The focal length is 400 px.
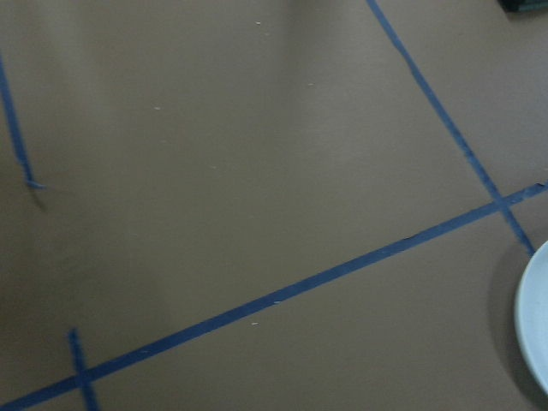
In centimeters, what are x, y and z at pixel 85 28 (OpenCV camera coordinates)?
(-20.1, -19.0, 42.1)

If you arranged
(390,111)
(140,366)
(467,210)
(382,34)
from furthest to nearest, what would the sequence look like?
(382,34)
(390,111)
(467,210)
(140,366)

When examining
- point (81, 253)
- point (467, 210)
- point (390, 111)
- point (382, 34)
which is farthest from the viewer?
point (382, 34)

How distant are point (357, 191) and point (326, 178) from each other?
0.031 meters

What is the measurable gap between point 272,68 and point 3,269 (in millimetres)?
312

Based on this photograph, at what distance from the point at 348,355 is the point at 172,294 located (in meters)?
0.155

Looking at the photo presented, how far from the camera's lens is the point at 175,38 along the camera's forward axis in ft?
1.383

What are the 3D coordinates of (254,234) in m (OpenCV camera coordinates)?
(-0.018, 0.024, 0.359)

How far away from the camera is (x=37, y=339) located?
32.5 cm

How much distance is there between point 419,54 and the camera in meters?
0.427

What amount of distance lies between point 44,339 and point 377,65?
405 millimetres

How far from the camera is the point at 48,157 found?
14.72 inches

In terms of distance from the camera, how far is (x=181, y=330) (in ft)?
1.082

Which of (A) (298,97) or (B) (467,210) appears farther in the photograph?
(A) (298,97)

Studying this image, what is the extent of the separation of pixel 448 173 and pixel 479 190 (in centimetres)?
3.3

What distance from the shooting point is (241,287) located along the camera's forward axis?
0.344m

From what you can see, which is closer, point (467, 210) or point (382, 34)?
point (467, 210)

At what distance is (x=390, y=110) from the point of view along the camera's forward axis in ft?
1.325

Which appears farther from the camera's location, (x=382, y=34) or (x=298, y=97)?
(x=382, y=34)

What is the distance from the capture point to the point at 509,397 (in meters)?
0.323

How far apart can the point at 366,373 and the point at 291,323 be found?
73 mm

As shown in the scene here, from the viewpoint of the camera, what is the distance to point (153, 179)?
37.1 cm

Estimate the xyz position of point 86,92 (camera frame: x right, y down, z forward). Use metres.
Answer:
(-0.187, -0.115, 0.397)
